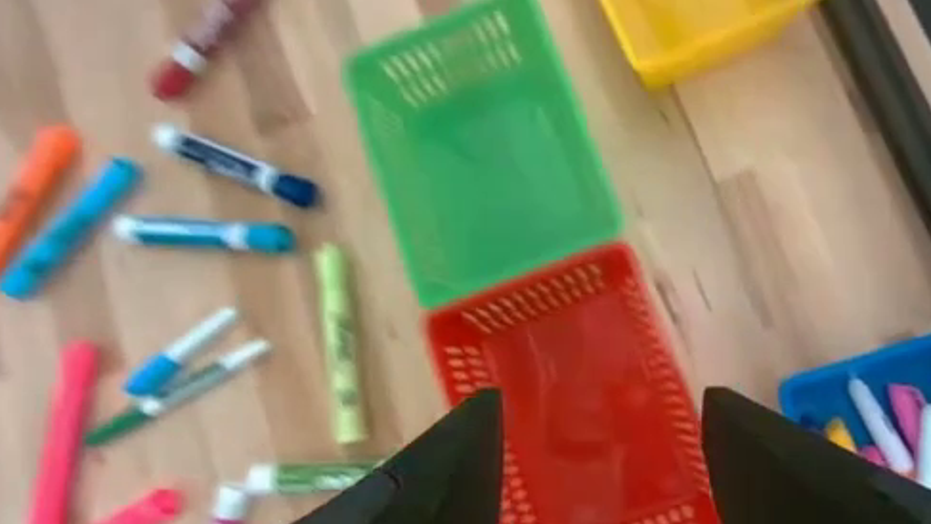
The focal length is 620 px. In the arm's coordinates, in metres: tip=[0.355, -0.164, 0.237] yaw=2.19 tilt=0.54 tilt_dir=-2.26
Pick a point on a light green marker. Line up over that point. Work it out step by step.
Light green marker: at (331, 261)
Spot straight below the gripper: (627, 404)
Gap right in the picture ≈ -0.176 m
Gap up in the picture ≈ 0.085 m
Picture right, in the arm's axes = (cos(yaw), sin(yaw)) = (cos(2.19), sin(2.19)) = (-0.580, 0.814)
Picture up, in the arm's axes = (-sin(yaw), cos(yaw)) = (-0.814, -0.580)
Move = gap right × picture right + gap up × picture up = -0.176 × (-0.580, 0.814) + 0.085 × (-0.814, -0.580) = (0.033, -0.193) m
New position = tip + move = (0.355, -0.164) + (0.033, -0.193) = (0.388, -0.357) m
Length of the move = √(0.033² + (-0.193)²) = 0.196 m
Lined up to begin with (within 0.02 m)? 0.196 ≥ 0.02, so no
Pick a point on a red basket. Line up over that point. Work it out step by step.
Red basket: at (555, 339)
Spot straight below the gripper: (627, 404)
Gap right in the picture ≈ -0.042 m
Gap up in the picture ≈ 0.038 m
Picture right, in the arm's axes = (cos(yaw), sin(yaw)) = (cos(2.19), sin(2.19)) = (-0.580, 0.814)
Picture up, in the arm's axes = (-sin(yaw), cos(yaw)) = (-0.814, -0.580)
Move = gap right × picture right + gap up × picture up = -0.042 × (-0.580, 0.814) + 0.038 × (-0.814, -0.580) = (-0.007, -0.056) m
New position = tip + move = (0.355, -0.164) + (-0.007, -0.056) = (0.348, -0.220) m
Length of the move = √((-0.007)² + (-0.056)²) = 0.056 m
Lined up to begin with (within 0.02 m)? 0.056 ≥ 0.02, so no
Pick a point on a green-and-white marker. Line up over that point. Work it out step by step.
Green-and-white marker: at (216, 373)
Spot straight below the gripper: (627, 404)
Gap right in the picture ≈ -0.256 m
Gap up in the picture ≈ 0.018 m
Picture right, in the arm's axes = (cos(yaw), sin(yaw)) = (cos(2.19), sin(2.19)) = (-0.580, 0.814)
Picture up, in the arm's axes = (-sin(yaw), cos(yaw)) = (-0.814, -0.580)
Move = gap right × picture right + gap up × picture up = -0.256 × (-0.580, 0.814) + 0.018 × (-0.814, -0.580) = (0.134, -0.219) m
New position = tip + move = (0.355, -0.164) + (0.134, -0.219) = (0.489, -0.383) m
Length of the move = √(0.134² + (-0.219)²) = 0.257 m
Lined up to begin with (within 0.02 m)? 0.257 ≥ 0.02, so no
